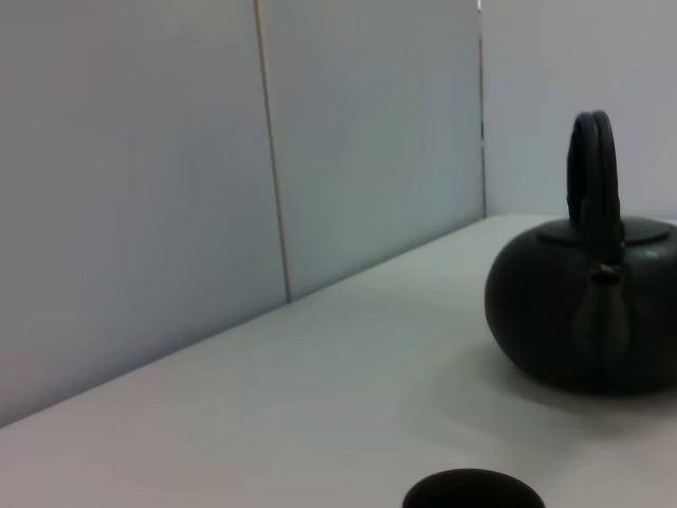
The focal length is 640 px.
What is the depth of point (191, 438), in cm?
36.3
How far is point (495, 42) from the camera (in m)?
0.820
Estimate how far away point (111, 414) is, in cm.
40.5
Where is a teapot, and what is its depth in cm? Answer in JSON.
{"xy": [587, 319], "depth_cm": 31.0}
